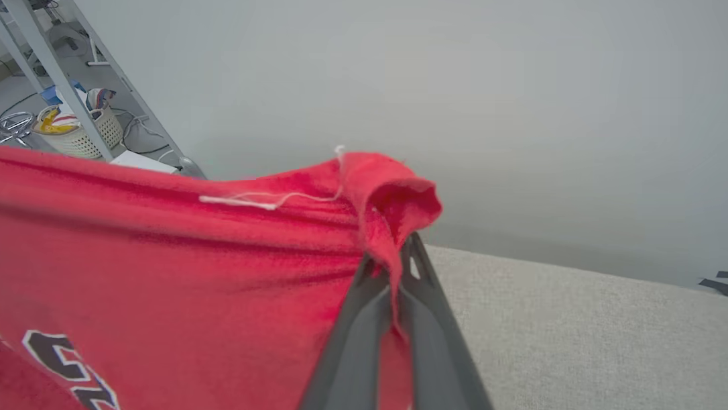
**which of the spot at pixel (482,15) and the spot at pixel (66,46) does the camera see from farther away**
spot at pixel (66,46)

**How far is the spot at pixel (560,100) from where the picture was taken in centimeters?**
38.1

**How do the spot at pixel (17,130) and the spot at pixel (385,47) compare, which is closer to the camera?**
spot at pixel (385,47)

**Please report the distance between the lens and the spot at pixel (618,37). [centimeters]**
31.1

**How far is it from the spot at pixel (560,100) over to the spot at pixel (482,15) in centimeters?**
13.9

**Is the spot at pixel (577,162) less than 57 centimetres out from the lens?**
Yes.

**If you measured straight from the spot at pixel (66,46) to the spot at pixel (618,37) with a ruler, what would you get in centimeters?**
320.9

